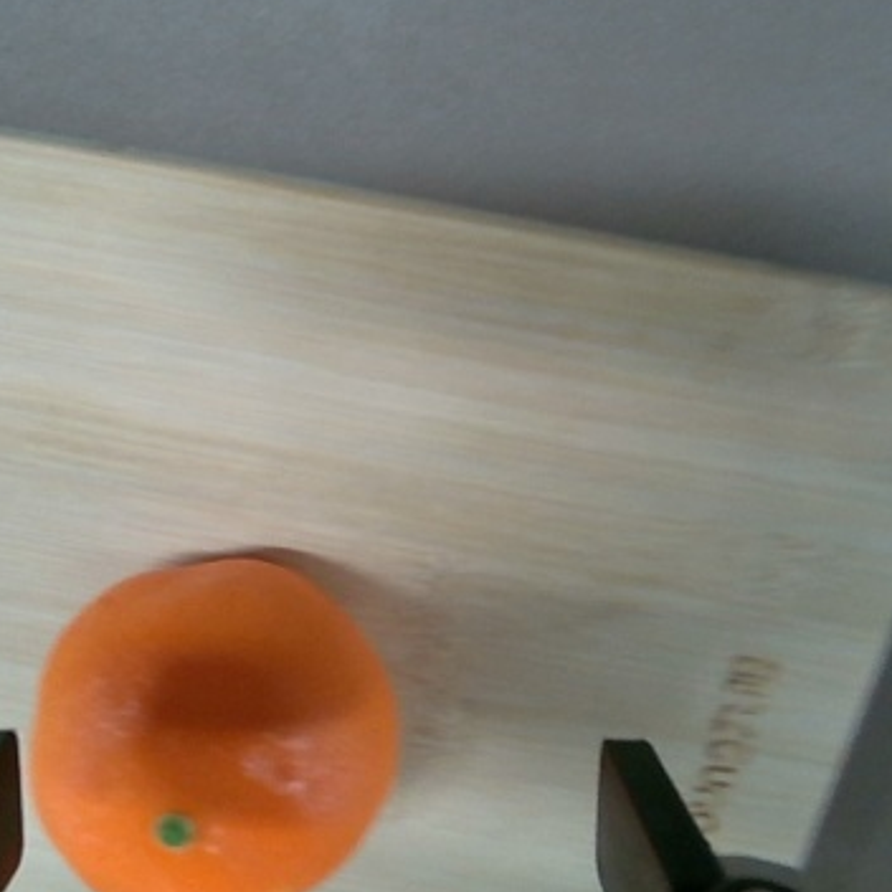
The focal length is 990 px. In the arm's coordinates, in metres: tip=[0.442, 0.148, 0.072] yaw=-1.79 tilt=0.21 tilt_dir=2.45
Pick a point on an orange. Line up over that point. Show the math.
Orange: pixel (216, 733)
Going straight down, the gripper lands at: (332, 705)
Offset right in the picture ≈ -0.020 m
Offset up in the picture ≈ 0.000 m
Picture right, in the arm's axes = (cos(yaw), sin(yaw)) = (cos(-1.79), sin(-1.79)) = (-0.217, -0.976)
Picture up, in the arm's axes = (-sin(yaw), cos(yaw)) = (0.976, -0.217)
Move = offset right × picture right + offset up × picture up = -0.020 × (-0.217, -0.976) + 0.000 × (0.976, -0.217) = (0.004, 0.020) m
Goal = tip + move = (0.442, 0.148) + (0.004, 0.020) = (0.446, 0.168) m
Length of the move = √(0.004² + 0.020²) = 0.02040 m
Lined up before the move (within 0.02 m)? 0.02040 ≥ 0.02, so no
